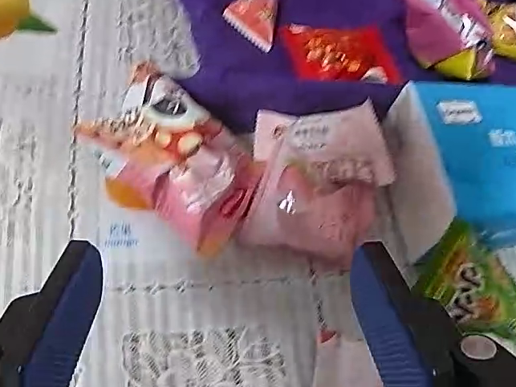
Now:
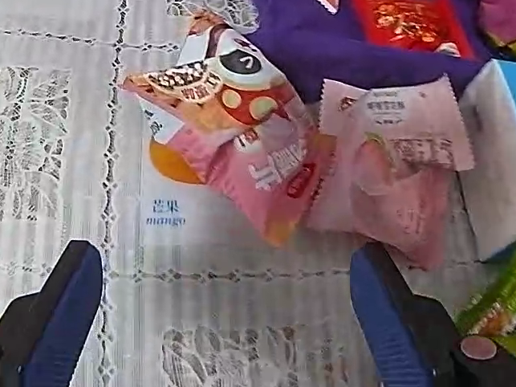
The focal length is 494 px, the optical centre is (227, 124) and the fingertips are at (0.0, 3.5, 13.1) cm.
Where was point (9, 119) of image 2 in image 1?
out of view
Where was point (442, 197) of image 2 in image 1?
[368, 209]
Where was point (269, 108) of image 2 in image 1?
[195, 144]
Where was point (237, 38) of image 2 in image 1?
[168, 86]
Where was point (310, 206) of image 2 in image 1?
[241, 224]
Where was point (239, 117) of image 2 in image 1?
[171, 153]
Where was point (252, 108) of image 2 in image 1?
[180, 145]
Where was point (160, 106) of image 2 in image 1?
[107, 147]
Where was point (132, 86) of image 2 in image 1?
[83, 131]
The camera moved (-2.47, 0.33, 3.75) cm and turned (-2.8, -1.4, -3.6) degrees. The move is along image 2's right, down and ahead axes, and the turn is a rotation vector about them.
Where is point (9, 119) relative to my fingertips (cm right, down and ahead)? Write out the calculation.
Match in image 1: out of view, so can't triangulate
Depth ≈ 21.9 cm
Right of the camera ≈ -10.4 cm
Down from the camera ≈ -0.3 cm
Offset = (right, down, depth) - fingertips = (-10.4, -0.3, 21.9) - (0.0, 3.5, 13.1) = (-10.4, -3.8, 8.8) cm
Between the fingers? no
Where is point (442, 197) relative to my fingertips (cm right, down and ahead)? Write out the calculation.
Match in image 1: (368, 209)
Lens distortion: too large to triangulate
Depth ≈ 22.4 cm
Right of the camera ≈ 10.6 cm
Down from the camera ≈ 3.6 cm
Offset = (right, down, depth) - fingertips = (10.6, 3.6, 22.4) - (0.0, 3.5, 13.1) = (10.6, 0.1, 9.3) cm
Between the fingers? no
